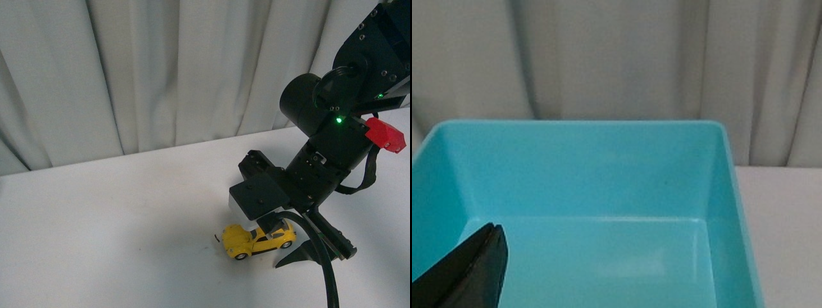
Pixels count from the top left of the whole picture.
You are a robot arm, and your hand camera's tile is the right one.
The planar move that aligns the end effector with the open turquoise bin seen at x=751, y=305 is 1.6 in right and 5.7 in down.
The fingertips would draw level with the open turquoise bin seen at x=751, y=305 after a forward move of 4.0 in.
